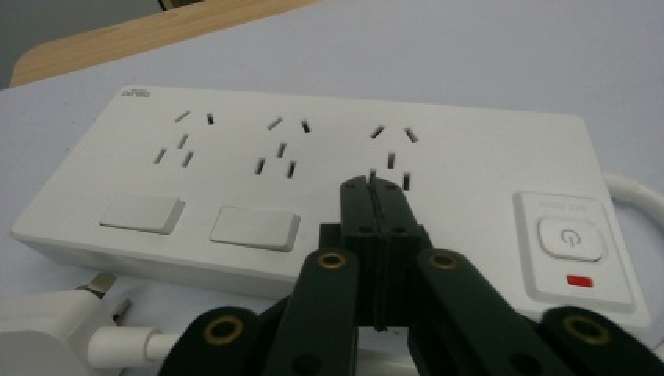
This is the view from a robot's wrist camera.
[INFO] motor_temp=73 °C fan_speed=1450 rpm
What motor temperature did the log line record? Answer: The log line recorded a motor temperature of 73 °C.
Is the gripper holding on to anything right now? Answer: No, its dark jaws are closed together and don't appear to be holding anything.
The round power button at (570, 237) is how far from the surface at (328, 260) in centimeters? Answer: 8.3 cm.
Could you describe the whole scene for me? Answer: A white power strip with several sockets, switches and a small red light lies on a pale surface, with a dark gripper reaching in from the bottom of the view. A white plug and cable sit at the lower left, and another white cable curves away on the right. A light wooden edge is visible at the top left.
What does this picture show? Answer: It shows a dark robotic gripper in front of a white power strip on a pale surface.
